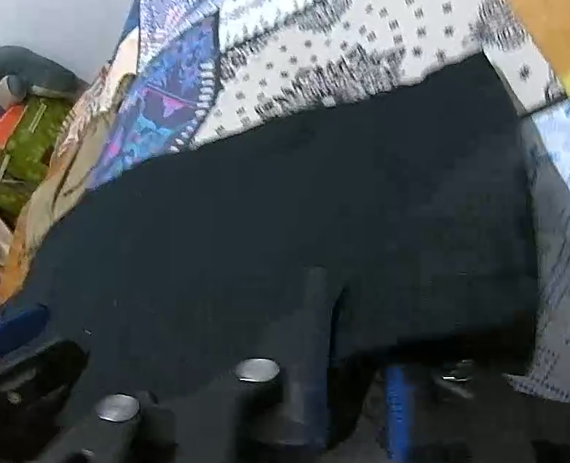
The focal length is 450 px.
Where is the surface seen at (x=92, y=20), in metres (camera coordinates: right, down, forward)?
(-0.818, -0.826, 1.578)

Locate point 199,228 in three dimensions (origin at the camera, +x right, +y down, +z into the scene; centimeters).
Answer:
(-4.0, -0.1, 20.8)

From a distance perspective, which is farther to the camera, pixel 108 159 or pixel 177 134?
pixel 108 159

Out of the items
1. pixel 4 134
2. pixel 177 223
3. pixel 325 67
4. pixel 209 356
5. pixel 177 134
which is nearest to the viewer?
pixel 209 356

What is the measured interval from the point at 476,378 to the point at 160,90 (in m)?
0.423

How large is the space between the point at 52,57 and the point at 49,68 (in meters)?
0.084

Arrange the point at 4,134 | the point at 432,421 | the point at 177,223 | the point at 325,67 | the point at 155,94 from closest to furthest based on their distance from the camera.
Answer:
the point at 432,421 < the point at 177,223 < the point at 325,67 < the point at 155,94 < the point at 4,134

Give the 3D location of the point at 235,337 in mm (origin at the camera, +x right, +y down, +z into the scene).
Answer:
(-18, 38, 158)

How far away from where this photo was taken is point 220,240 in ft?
0.638

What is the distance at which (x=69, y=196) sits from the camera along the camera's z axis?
581 mm

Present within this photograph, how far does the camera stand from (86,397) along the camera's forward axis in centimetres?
17.2

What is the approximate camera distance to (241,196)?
0.207 metres

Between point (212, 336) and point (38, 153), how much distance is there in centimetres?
176.7

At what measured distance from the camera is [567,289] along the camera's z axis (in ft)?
0.388

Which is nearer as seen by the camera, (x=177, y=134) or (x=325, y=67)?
(x=325, y=67)

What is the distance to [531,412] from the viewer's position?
0.225 ft

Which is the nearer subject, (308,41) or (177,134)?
(308,41)

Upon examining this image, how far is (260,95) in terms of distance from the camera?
11.90 inches

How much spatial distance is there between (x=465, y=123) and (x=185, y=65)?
326mm

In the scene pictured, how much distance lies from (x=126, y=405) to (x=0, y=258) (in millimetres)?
2027

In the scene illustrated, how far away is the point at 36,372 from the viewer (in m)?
0.161

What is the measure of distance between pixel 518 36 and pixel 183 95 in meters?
0.306

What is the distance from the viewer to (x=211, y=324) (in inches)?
6.62
